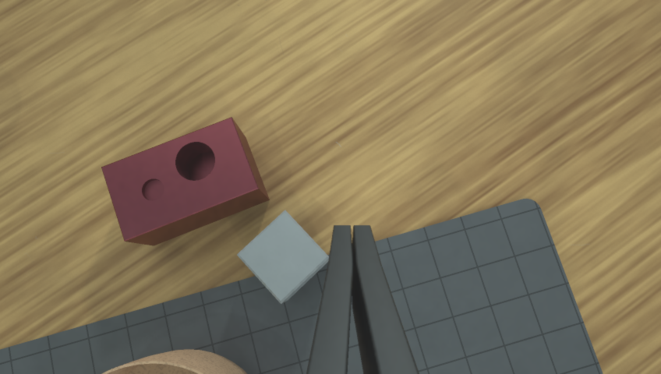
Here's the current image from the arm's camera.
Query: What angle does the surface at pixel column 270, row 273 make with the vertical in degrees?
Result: Roughly 90 degrees.
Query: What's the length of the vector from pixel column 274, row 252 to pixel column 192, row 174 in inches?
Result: Roughly 2.8 inches.
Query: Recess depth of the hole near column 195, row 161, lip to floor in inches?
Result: Roughly 0.9 inches.
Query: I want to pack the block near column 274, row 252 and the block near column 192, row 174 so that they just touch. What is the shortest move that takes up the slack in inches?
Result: Roughly 0.7 inches.
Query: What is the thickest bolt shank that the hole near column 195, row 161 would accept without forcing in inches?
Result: Roughly 0.8 inches.
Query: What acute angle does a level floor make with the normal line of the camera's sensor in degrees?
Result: Roughly 79 degrees.
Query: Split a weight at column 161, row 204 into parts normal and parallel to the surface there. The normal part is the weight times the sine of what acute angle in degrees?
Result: Roughly 90 degrees.
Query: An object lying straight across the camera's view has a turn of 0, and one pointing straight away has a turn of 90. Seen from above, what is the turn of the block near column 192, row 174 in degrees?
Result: Roughly 22 degrees.
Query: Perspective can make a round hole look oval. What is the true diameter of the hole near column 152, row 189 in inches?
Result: Roughly 0.5 inches.
